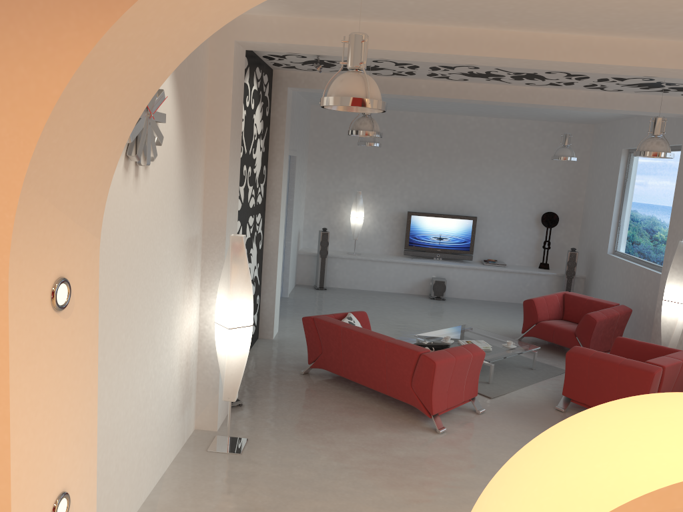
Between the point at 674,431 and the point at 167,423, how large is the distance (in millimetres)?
3626

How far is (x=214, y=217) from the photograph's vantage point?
491 cm

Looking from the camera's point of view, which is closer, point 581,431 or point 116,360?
point 581,431

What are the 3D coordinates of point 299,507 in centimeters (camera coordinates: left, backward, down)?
(29, -415, 176)

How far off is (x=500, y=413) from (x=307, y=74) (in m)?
4.60

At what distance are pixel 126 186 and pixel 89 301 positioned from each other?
5.11 feet

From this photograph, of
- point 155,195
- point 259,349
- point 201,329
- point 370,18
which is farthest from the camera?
point 259,349

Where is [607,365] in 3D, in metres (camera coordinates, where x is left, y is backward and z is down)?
(-2.63, -5.84, 1.08)

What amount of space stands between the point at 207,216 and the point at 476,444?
311cm

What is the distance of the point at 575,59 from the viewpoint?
4551 millimetres

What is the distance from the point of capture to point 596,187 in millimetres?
11035

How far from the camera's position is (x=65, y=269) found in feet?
5.88

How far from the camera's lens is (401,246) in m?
12.0

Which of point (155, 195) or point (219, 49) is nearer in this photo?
point (155, 195)

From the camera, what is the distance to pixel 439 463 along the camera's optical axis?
493 centimetres

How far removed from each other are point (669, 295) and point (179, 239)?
5.90m

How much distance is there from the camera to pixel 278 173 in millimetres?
7622

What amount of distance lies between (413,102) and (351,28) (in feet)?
17.9

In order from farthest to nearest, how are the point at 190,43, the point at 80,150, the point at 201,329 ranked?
the point at 201,329 → the point at 190,43 → the point at 80,150

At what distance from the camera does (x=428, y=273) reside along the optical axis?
11.4 metres

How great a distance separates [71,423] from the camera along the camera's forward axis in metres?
1.91

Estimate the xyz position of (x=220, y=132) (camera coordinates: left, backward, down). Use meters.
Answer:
(0.98, -4.80, -1.00)

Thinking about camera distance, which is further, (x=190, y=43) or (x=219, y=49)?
(x=219, y=49)
